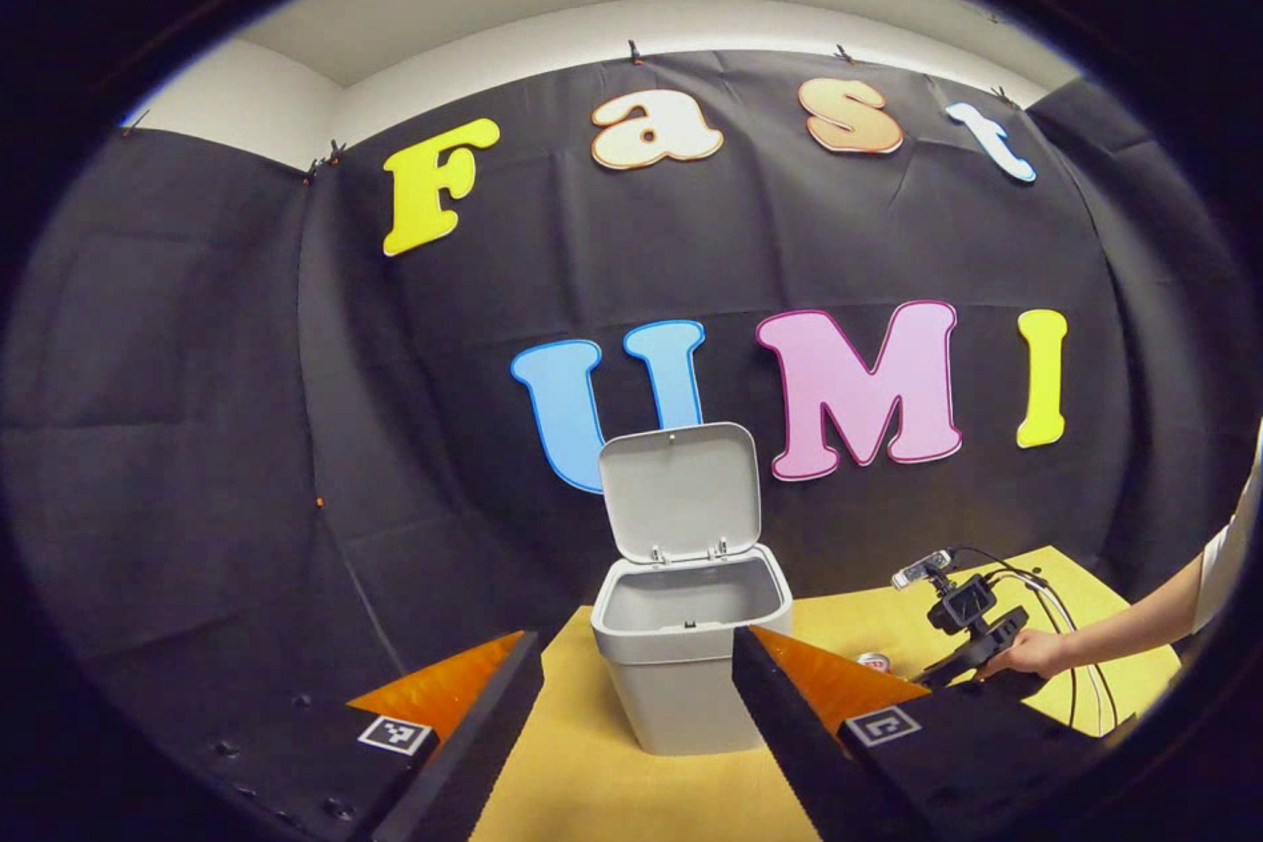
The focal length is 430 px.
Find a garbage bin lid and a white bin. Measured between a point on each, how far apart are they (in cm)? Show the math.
Garbage bin lid: at (682, 498), depth ≈ 53.6 cm
White bin: at (694, 581), depth ≈ 57.2 cm
Difference in the image plane ≈ 14.6 cm
Depth difference = 57.2 − 53.6 = 3.6 cm
Total distance = √(difference in the image plane² + depth difference²) = √(14.6² + 3.6²) = 15.0 cm
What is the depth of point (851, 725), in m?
0.062
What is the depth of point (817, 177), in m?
0.555
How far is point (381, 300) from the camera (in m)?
0.728
